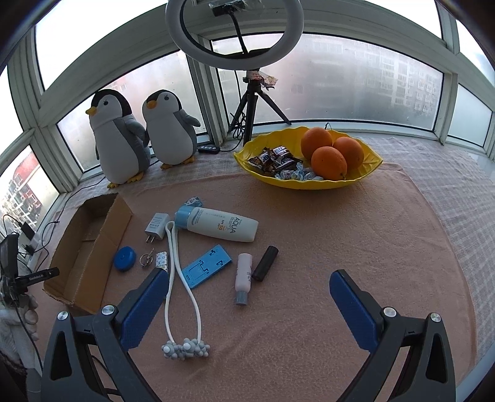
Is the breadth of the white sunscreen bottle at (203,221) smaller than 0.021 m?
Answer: nope
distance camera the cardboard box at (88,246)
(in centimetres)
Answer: 33 cm
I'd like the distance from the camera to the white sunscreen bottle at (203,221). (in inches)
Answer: 12 in
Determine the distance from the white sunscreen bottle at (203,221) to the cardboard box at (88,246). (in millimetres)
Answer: 319 mm
